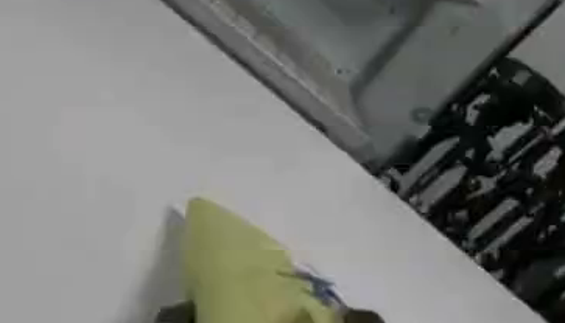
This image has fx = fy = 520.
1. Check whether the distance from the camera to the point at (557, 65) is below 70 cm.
No
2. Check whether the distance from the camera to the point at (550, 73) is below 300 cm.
Yes
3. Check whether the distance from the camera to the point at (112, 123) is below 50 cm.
Yes
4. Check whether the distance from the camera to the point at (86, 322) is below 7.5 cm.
No
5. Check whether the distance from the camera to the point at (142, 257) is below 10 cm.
No
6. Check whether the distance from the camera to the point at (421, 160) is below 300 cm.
Yes
